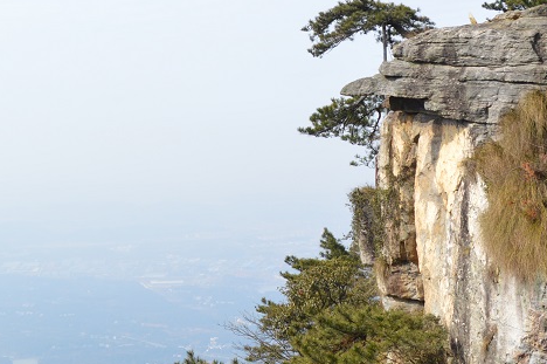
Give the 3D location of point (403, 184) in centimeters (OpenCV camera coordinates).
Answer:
(231, 4, 1432)

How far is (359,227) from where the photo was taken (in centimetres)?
1550

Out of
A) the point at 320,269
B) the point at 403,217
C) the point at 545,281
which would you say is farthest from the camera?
the point at 320,269

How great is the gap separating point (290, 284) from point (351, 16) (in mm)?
6506

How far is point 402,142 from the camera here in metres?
14.1

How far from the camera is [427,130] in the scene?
518 inches

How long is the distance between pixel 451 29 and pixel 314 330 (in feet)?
16.8

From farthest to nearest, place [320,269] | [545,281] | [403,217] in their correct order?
[320,269]
[403,217]
[545,281]

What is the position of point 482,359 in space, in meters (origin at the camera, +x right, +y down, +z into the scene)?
(2.75, 2.31, 10.80)

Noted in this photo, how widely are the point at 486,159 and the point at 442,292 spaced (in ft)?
7.91

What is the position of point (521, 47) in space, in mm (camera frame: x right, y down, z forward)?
(3720, -1996, 11795)

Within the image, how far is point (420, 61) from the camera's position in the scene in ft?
42.0

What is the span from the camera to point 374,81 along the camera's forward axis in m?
14.6

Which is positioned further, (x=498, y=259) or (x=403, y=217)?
(x=403, y=217)

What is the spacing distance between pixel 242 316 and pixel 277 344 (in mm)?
1878

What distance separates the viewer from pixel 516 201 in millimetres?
10406

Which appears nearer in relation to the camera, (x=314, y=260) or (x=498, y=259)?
(x=498, y=259)

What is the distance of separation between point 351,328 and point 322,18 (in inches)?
385

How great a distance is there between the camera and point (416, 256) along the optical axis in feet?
46.8

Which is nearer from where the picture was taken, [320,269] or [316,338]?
[316,338]

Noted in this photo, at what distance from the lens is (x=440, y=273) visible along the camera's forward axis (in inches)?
495

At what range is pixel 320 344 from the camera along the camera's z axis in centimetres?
1159

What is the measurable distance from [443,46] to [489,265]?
3694 millimetres
